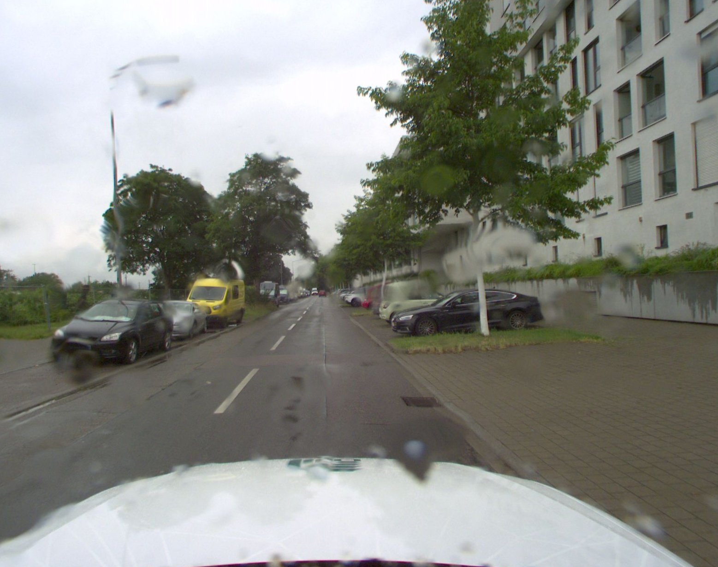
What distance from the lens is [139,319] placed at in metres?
10.9

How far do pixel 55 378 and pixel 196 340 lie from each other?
7.35 m

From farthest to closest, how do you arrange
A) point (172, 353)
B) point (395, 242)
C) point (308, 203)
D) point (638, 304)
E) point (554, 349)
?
1. point (308, 203)
2. point (395, 242)
3. point (638, 304)
4. point (172, 353)
5. point (554, 349)

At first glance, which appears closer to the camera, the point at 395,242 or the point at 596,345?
the point at 596,345

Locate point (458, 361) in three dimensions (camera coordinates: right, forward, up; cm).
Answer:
(201, 950, -160)

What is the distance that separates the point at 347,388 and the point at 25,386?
6.05 metres

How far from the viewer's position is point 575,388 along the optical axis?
6.81 meters

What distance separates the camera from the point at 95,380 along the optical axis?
8.55 metres

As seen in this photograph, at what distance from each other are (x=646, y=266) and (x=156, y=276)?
179ft

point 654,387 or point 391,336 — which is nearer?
point 654,387

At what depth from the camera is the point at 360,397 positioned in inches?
254

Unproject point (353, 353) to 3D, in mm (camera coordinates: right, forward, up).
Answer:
(-215, 11316, -1743)

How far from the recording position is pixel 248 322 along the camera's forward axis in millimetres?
26223

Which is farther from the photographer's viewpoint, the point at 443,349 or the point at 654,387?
the point at 443,349

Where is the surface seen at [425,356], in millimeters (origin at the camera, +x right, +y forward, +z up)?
(1468, 10460, -1654)

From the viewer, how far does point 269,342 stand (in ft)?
46.5

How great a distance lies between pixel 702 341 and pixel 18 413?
12696 millimetres

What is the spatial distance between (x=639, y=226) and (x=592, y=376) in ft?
48.7

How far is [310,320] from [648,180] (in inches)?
651

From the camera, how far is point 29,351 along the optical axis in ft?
39.7

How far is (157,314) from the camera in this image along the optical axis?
12.7m

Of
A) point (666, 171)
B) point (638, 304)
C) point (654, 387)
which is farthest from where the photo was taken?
point (666, 171)

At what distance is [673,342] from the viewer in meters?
10.2
